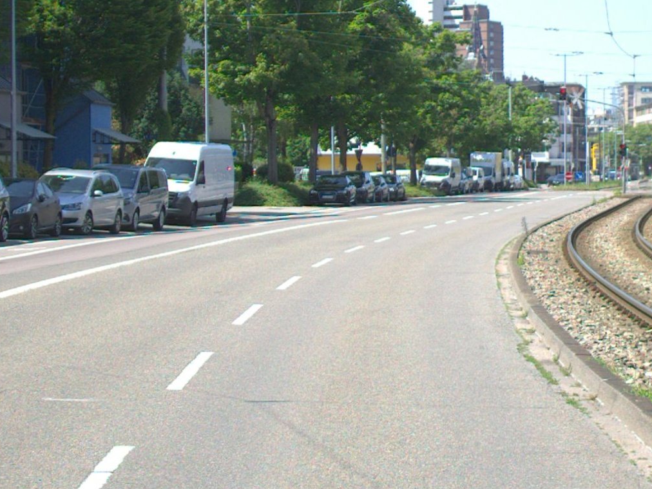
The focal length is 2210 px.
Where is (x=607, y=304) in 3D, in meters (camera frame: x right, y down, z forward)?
(3.12, 0.66, 24.48)

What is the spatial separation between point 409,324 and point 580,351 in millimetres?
3743

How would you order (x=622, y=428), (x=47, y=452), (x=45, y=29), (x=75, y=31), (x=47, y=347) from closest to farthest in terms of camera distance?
(x=47, y=452) → (x=622, y=428) → (x=47, y=347) → (x=45, y=29) → (x=75, y=31)

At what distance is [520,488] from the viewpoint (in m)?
10.7

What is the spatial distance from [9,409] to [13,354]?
378cm

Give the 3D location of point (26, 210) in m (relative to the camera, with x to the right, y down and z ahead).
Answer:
(-6.93, -0.78, 51.27)

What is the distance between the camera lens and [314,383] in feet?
51.3

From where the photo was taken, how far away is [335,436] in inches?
499

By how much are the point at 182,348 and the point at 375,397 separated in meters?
3.79

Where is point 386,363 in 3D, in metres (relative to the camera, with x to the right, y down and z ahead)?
(0.47, 0.92, 17.16)

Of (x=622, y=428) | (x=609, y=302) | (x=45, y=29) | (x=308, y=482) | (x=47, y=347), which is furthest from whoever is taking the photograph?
(x=45, y=29)

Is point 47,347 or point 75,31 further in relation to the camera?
point 75,31

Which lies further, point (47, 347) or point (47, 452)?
point (47, 347)

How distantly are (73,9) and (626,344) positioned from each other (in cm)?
5572

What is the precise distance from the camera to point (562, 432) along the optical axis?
505 inches

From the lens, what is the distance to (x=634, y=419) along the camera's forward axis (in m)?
13.8

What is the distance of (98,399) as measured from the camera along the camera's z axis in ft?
47.0

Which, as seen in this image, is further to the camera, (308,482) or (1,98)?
(1,98)

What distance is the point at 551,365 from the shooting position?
17.4m

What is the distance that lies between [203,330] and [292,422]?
670 centimetres

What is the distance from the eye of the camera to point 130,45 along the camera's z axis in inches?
2899

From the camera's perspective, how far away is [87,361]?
16.9 m

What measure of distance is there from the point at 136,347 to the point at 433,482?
7.63 m
